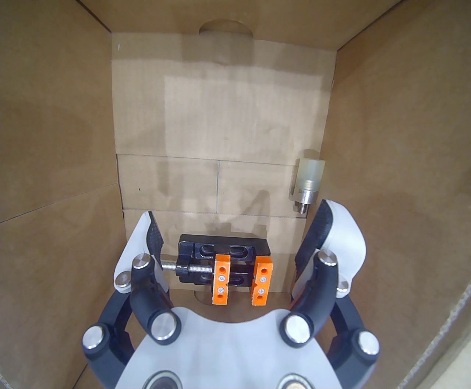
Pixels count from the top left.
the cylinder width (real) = 1.0 inches
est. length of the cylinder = 2.4 inches
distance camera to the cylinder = 7.2 inches
